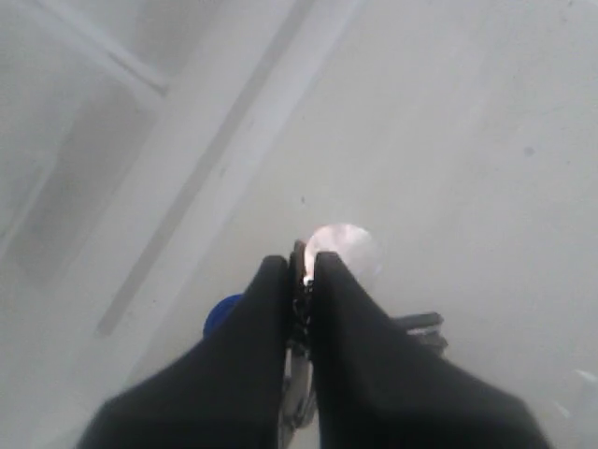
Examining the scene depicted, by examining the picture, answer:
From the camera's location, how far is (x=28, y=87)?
0.315m

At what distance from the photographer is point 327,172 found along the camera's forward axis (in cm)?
25.9

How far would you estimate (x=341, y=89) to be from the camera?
0.263 meters

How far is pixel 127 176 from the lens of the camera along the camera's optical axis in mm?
288

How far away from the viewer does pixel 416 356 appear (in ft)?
0.245

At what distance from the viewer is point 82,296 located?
28.4 centimetres

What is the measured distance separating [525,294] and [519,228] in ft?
0.105

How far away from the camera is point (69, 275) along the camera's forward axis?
0.288 metres

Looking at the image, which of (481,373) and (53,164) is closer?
(481,373)

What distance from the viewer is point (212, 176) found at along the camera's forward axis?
0.901ft

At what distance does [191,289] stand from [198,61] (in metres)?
0.139

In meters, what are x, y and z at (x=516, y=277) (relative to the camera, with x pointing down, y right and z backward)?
(0.036, 0.108, -0.229)

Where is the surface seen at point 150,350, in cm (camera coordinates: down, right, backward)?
(8.4, -8.4, -26.7)

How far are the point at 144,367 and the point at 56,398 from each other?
61 millimetres

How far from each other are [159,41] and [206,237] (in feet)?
0.427

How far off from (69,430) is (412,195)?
239 millimetres

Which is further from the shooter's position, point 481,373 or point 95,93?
point 95,93

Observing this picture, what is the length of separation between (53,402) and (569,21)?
358 mm

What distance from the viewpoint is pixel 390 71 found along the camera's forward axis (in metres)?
0.258

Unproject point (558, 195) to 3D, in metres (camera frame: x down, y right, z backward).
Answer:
(-0.004, 0.129, -0.230)
